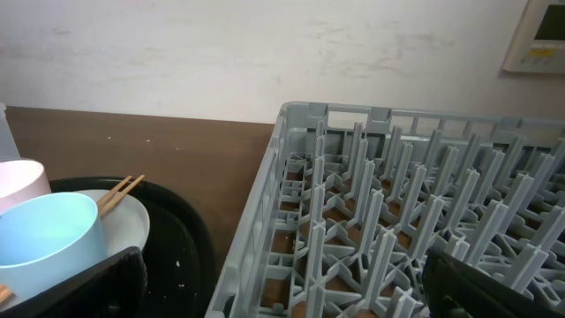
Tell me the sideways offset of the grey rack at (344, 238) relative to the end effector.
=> 70 mm right
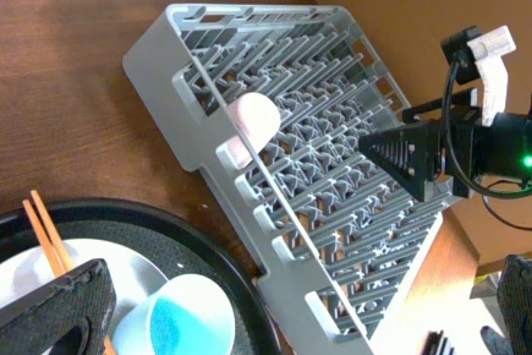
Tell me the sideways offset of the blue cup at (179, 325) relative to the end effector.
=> 113 mm left
